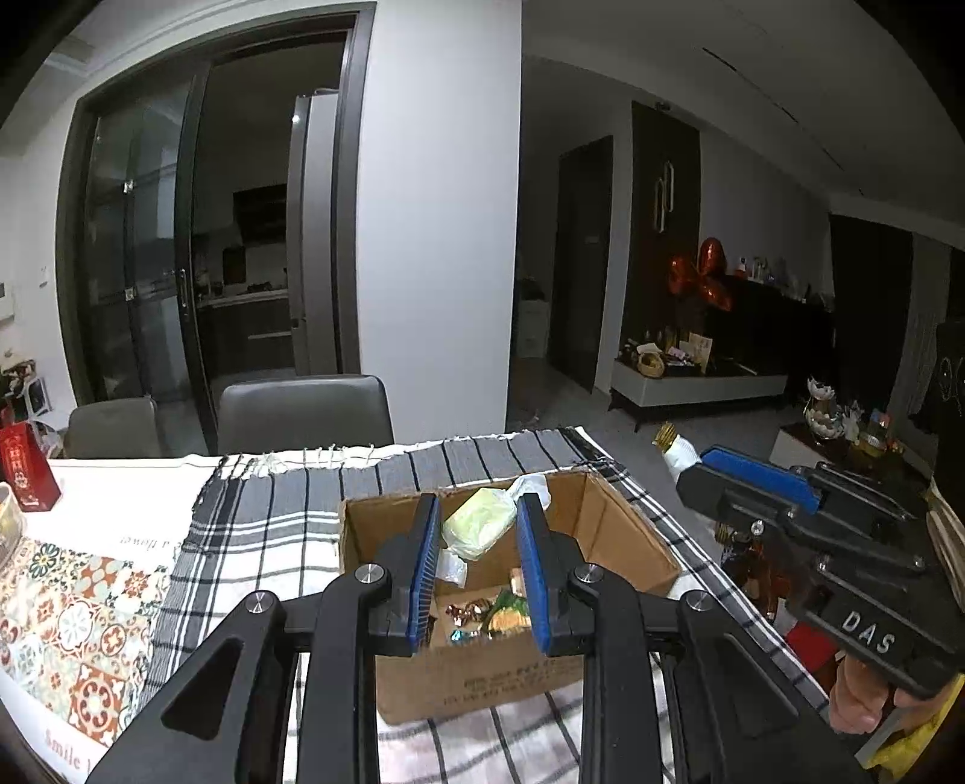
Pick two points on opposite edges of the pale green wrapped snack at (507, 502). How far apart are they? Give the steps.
Real span ≈ 4.9 cm
Endpoints: (447, 546), (545, 475)
Span in the image = sqrt((545 - 447)^2 + (546 - 475)^2) = 121 px
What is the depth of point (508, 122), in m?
1.08
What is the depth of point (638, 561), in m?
0.27
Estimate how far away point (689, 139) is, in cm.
187.4
